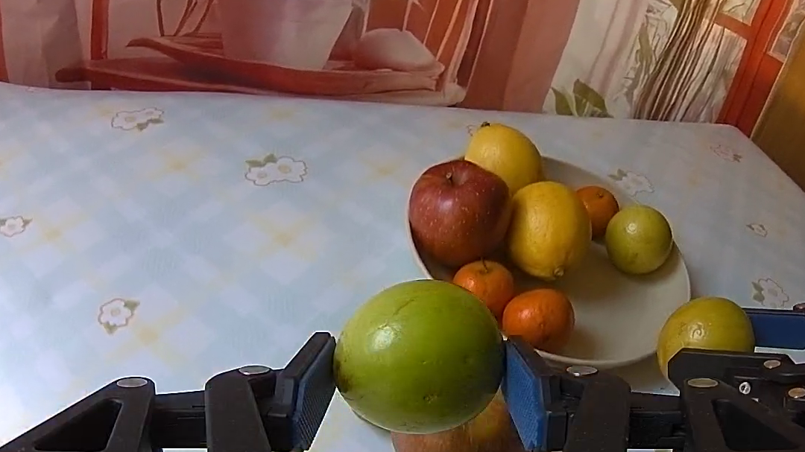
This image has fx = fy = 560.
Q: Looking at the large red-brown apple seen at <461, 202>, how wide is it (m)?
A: Just about 0.059 metres.
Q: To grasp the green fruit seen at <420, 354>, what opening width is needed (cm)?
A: That'd be about 4.4 centimetres.
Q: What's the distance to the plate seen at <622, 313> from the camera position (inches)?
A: About 13.5 inches from the camera.
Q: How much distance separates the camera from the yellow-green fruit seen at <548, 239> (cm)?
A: That's 32.1 centimetres.
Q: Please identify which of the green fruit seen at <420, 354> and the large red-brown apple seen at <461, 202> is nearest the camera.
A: The green fruit is in front.
